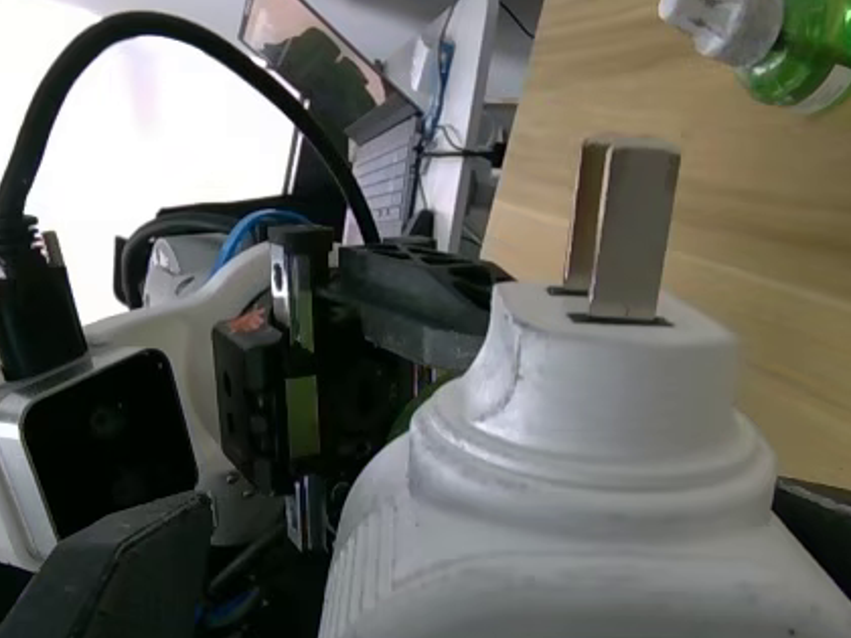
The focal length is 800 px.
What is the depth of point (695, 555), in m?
0.067
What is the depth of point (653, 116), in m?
0.423
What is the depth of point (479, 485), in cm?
6.9
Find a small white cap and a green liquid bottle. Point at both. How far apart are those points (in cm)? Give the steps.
Small white cap: at (730, 19), depth ≈ 28.5 cm
Green liquid bottle: at (797, 43), depth ≈ 29.1 cm
Gap in the image plane ≈ 2.8 cm
Depth gap = 29.1 − 28.5 = 0.6 cm
Distance = √(gap in the image plane² + depth gap²) = √(2.8² + 0.6²) = 2.9 cm
